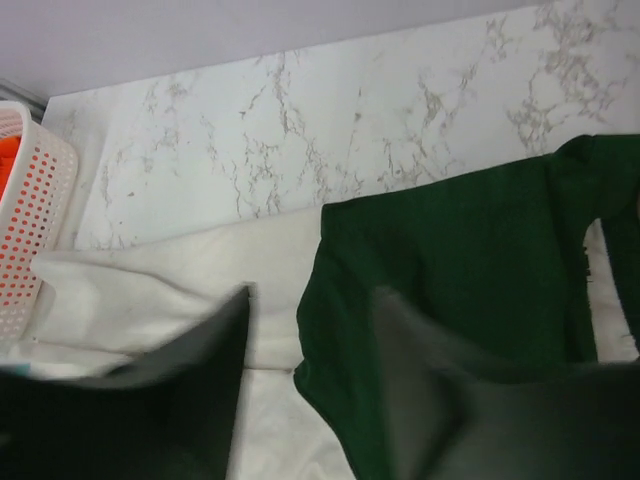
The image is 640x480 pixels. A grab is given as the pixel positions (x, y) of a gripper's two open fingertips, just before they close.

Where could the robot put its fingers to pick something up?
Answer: [[61, 297], [75, 246]]

